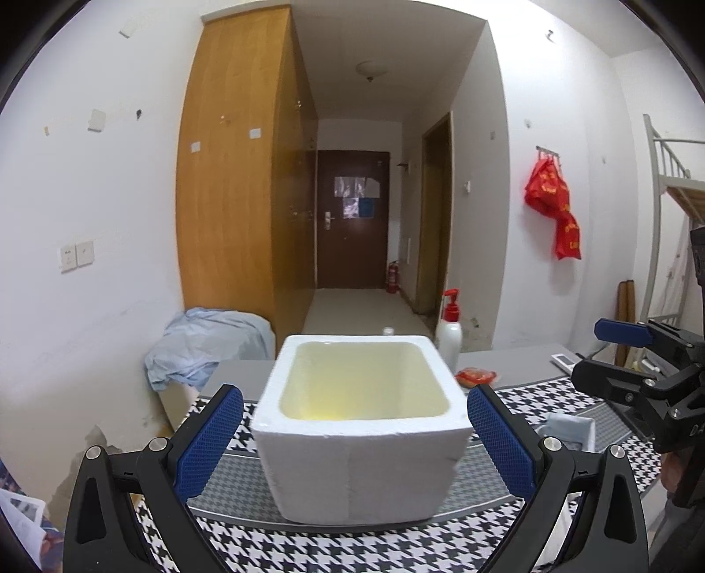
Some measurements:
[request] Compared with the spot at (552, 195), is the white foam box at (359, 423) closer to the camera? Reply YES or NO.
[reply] YES
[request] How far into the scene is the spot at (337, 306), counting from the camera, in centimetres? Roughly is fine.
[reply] 328 cm
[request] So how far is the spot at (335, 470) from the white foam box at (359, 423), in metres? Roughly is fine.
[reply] 0.05 m
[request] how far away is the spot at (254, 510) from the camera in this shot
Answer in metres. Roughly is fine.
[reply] 0.24 m
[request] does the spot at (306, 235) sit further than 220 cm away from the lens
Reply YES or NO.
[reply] YES
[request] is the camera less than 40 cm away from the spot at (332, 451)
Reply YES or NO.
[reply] YES
